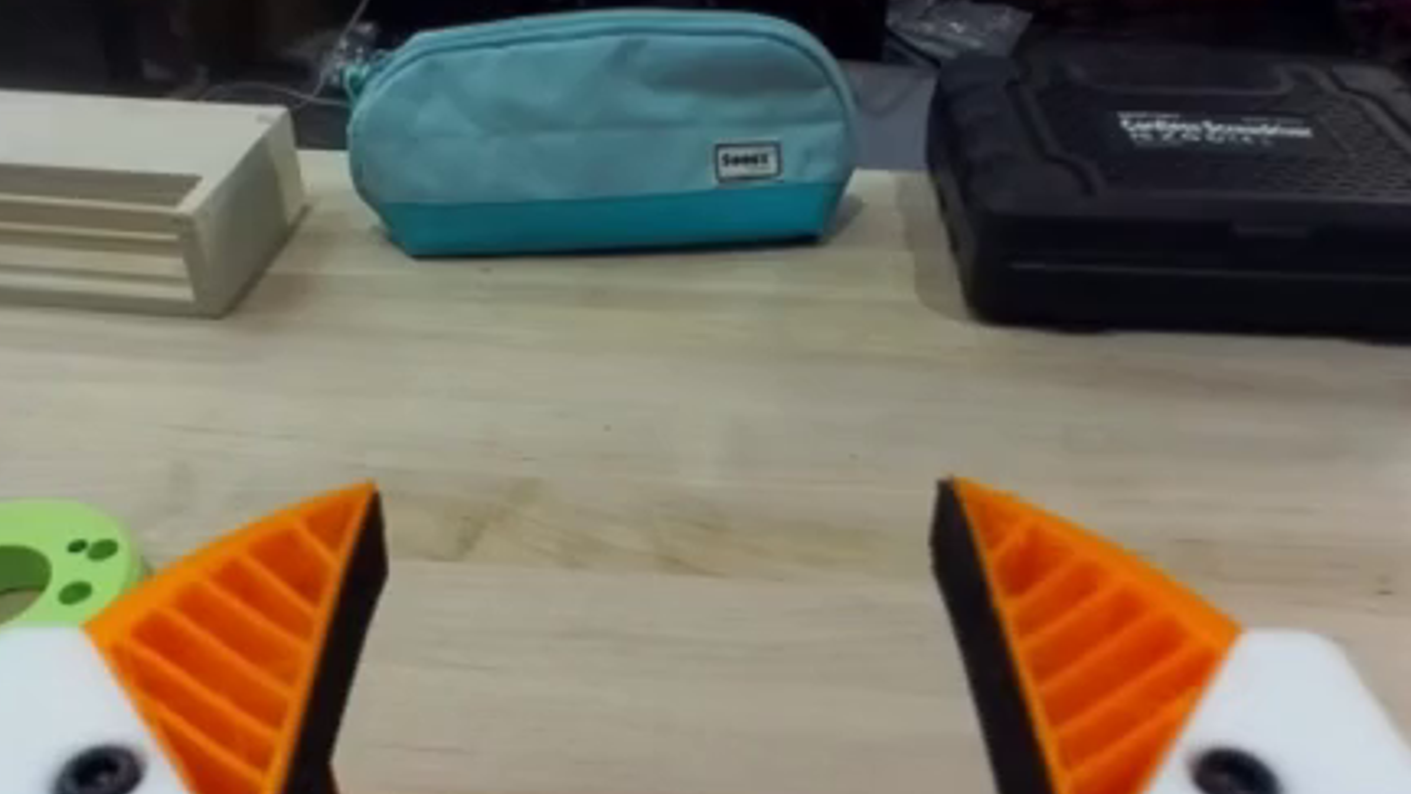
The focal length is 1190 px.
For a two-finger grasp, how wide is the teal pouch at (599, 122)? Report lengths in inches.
4.2 inches
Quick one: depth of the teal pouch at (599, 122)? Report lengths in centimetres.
54.3 centimetres
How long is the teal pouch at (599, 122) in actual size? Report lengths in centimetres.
23.7 centimetres
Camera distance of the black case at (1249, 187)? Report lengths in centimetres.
48.5 centimetres
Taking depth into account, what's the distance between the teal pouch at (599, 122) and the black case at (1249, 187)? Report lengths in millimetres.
276 millimetres
